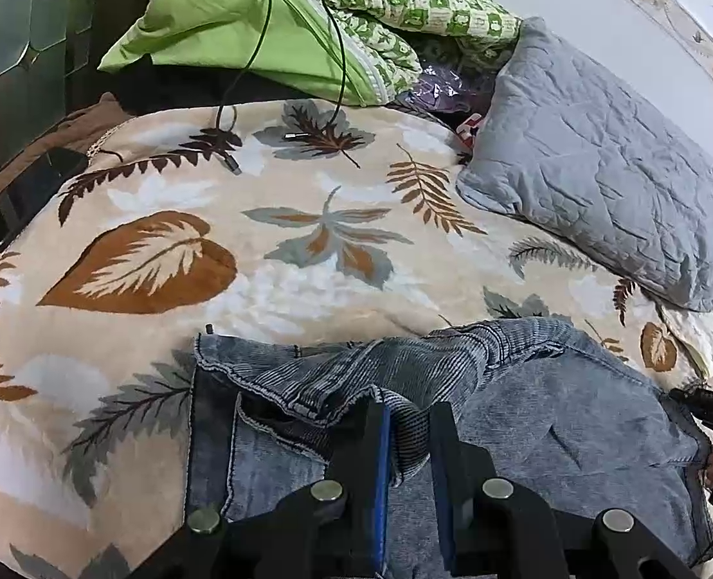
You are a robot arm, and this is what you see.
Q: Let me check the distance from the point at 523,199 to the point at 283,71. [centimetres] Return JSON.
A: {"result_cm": 39.5}
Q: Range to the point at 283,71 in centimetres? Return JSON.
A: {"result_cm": 44.8}
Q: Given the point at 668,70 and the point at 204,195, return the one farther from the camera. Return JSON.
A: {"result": "point at 668,70"}
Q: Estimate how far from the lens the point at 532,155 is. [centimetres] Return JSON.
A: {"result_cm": 52.7}
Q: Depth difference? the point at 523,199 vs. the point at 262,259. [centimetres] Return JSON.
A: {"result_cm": 21.2}
